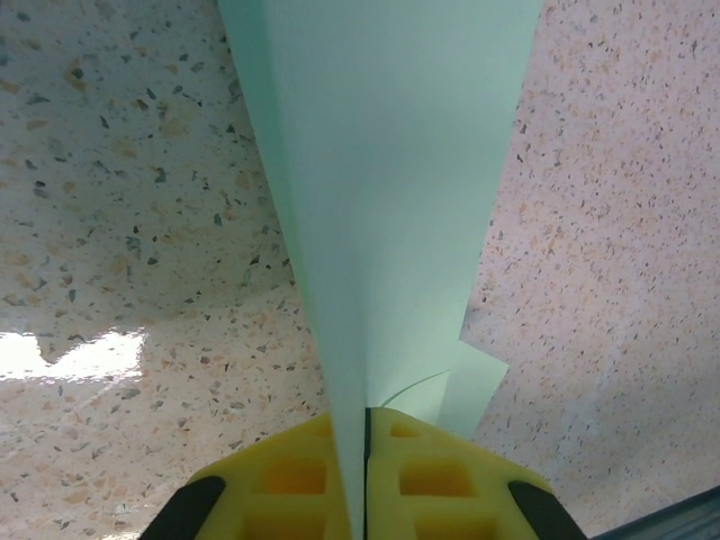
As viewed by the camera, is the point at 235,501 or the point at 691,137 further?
the point at 691,137

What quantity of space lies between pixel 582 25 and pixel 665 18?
0.159 feet

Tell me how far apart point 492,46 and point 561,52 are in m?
0.033

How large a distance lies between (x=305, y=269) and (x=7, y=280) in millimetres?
69

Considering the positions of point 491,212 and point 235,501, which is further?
point 491,212

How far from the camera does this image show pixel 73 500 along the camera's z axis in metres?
0.119

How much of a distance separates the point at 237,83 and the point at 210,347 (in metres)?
0.071

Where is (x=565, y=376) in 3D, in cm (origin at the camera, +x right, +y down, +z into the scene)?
(10.3, 5.4, 21.9)

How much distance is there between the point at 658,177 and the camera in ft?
0.667

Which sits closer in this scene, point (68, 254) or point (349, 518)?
point (349, 518)

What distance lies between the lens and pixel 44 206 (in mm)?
95

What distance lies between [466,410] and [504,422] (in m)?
0.032

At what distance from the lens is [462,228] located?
0.152 meters

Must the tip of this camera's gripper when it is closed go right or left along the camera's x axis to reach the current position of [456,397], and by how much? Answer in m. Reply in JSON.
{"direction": "right", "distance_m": 0.038}

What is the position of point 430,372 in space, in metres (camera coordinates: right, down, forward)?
(0.026, 0.039, 0.164)

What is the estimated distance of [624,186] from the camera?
19.3 cm

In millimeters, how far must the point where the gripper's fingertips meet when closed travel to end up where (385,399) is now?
63

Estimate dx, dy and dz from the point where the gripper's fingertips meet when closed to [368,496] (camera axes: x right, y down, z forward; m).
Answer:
(0.000, -0.004, -0.035)

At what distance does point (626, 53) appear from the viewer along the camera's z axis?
16.7cm

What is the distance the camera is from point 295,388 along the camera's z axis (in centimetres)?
14.2

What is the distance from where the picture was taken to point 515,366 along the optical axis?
19.6 cm

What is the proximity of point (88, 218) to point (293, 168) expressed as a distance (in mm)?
50

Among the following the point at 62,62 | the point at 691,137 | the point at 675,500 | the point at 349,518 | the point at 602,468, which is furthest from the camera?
the point at 675,500

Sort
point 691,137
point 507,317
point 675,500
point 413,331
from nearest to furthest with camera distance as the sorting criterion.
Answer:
point 413,331 → point 507,317 → point 691,137 → point 675,500

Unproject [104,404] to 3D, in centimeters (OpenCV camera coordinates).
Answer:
(-6.8, 3.6, 11.5)

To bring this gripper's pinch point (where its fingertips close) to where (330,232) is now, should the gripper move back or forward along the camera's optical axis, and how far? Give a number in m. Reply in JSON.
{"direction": "forward", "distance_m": 0.032}

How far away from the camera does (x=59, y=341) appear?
0.344 ft
